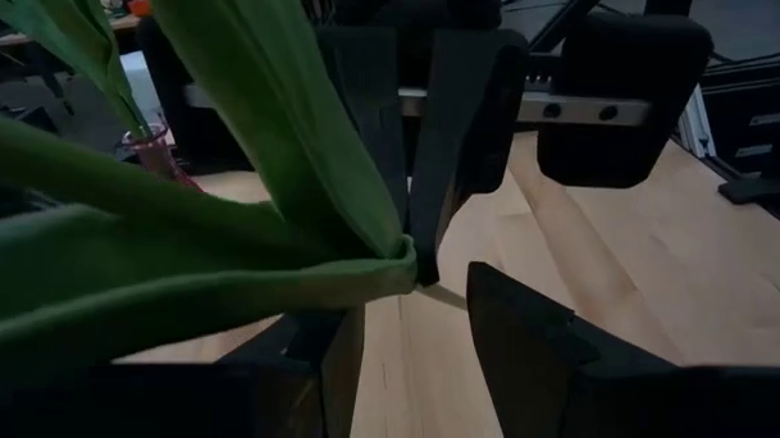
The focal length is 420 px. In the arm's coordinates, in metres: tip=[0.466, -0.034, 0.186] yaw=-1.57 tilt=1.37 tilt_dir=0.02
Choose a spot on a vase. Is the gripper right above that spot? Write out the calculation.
Vase: at (153, 150)
Spot straight below the gripper: (422, 283)
Offset right in the image ≈ -0.194 m
Offset up in the image ≈ 0.212 m
Image right, in the arm's axes = (cos(yaw), sin(yaw)) = (cos(-1.57), sin(-1.57)) = (0.001, -1.000)
Image up, in the arm's axes = (-sin(yaw), cos(yaw)) = (1.000, 0.001)
Move = offset right × image right + offset up × image up = -0.194 × (0.001, -1.000) + 0.212 × (1.000, 0.001) = (0.212, 0.194) m
Target = tip + move = (0.466, -0.034) + (0.212, 0.194) = (0.678, 0.160) m
Distance to move = √(0.212² + 0.194²) = 0.287 m
Lined up (within 0.02 m)? 0.287 ≥ 0.02, so no
